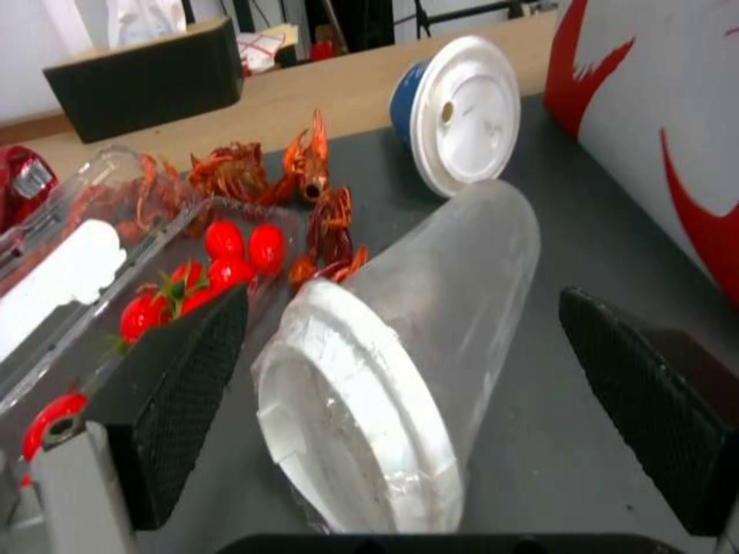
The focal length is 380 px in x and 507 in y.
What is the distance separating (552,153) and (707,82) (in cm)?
14.7

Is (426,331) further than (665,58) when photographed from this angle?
No

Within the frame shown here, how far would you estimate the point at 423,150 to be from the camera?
282mm

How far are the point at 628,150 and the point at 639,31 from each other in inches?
2.27

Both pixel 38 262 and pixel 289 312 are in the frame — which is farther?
pixel 38 262

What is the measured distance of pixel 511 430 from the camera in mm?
185

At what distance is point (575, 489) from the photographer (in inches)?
6.46

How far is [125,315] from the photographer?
0.772 ft

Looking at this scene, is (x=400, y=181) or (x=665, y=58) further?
(x=400, y=181)

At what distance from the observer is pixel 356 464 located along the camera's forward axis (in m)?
0.119

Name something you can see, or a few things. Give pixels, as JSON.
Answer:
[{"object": "clear cup", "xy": [415, 339]}]

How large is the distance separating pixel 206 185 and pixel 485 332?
288mm

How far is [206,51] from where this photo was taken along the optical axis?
497 mm

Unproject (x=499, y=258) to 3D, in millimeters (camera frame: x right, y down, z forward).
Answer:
(61, -7, 175)

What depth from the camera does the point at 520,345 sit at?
21.5 cm

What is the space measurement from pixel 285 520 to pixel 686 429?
0.158 m

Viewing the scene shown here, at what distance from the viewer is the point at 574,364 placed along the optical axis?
202 mm

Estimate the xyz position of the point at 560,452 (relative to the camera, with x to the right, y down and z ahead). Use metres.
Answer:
(0.090, 0.061, 0.175)
